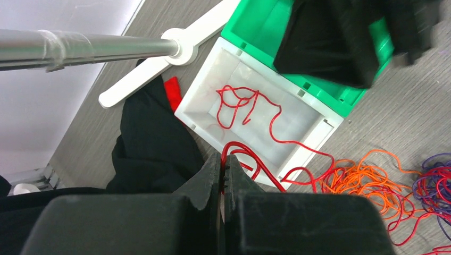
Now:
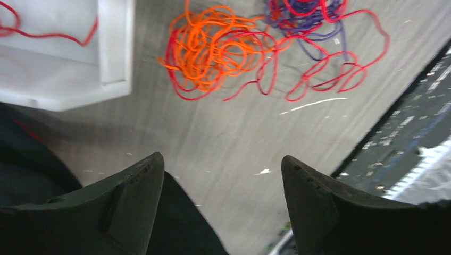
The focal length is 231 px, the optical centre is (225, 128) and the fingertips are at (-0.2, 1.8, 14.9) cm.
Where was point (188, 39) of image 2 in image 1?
[345, 177]
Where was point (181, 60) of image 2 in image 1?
[332, 187]
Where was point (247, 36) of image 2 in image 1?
[389, 194]
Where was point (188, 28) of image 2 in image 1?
[348, 170]
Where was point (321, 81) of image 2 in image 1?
out of view
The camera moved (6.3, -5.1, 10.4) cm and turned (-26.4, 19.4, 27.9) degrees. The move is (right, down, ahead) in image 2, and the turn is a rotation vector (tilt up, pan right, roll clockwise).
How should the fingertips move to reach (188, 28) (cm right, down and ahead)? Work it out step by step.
Match in image 1: (348, 170)
Lens distortion: small
Without the rotation = (348, 170) rotated by (26.4, -19.4, -27.9) degrees = (246, 23)
Disparity in x = 246 - 188 = 58 px
Pixels from centre = 246 - 225 = 21 px
Depth = (focal length * move right - pixels from centre * move ahead) / disparity = (231 * 6.3 - 21 * 10.4) / 58 = (1455.3 - 218.4) / 58 = 1236.9 / 58 = 21.3 cm
Right of the camera = (x - centre x) * depth / focal length = (188 - 225) * 21.3 / 231 = -3.4 cm
Down from the camera = (y - centre y) * depth / focal length = (28 - 128) * 21.3 / 231 = -9.2 cm
From the fingertips = (right, down, depth) - fingertips = (-3.4, -9.2, 21.3) - (-0.2, 1.8, 14.9) = (-3.2, -11.0, 6.4) cm
Between the fingers? no
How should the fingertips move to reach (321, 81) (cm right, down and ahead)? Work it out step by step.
Match in image 1: out of view, so can't triangulate
Depth by eye ~ 26.1 cm
Right of the camera ~ 11.0 cm
Down from the camera ~ -5.5 cm
From the fingertips = (right, down, depth) - fingertips = (11.0, -5.5, 26.1) - (-0.2, 1.8, 14.9) = (11.2, -7.3, 11.2) cm
Between the fingers? no
